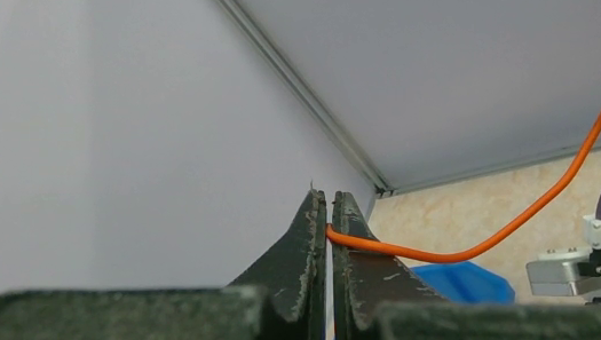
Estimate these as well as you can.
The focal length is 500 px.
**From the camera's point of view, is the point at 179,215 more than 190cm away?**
No.

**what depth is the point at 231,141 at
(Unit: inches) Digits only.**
36.6

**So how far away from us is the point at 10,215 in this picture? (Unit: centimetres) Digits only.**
65.5

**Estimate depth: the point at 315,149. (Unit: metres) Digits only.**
1.086

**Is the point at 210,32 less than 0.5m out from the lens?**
No.

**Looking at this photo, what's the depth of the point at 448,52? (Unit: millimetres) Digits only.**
877

